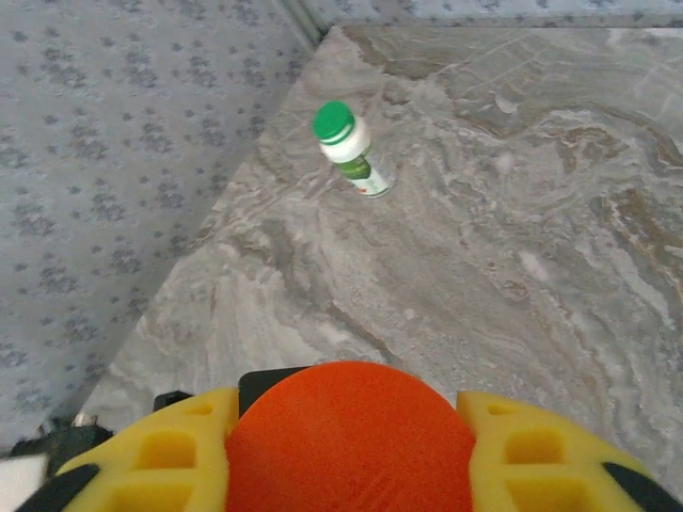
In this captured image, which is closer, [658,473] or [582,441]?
[582,441]

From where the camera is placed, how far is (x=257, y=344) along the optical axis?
46.0 cm

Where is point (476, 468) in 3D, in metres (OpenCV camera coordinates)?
(0.020, 0.032, 0.062)

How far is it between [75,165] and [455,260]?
1.568 feet

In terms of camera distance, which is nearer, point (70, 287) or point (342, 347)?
point (342, 347)

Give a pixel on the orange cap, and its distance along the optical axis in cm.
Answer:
[351, 416], 7.4 cm

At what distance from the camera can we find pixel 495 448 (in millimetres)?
67

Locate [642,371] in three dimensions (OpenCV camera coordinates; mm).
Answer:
(205, 79, 281)

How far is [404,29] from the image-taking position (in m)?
0.555

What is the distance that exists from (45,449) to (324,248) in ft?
1.239

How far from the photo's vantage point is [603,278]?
0.316 meters

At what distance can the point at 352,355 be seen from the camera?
39.7cm

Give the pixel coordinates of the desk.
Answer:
(513,245)

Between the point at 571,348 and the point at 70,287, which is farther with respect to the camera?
the point at 70,287

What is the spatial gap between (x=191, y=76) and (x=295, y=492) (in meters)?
0.633

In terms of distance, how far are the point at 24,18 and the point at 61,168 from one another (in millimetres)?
161

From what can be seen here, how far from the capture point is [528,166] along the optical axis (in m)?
0.384

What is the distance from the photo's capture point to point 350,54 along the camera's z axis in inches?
23.28

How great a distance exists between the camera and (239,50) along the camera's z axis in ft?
2.048
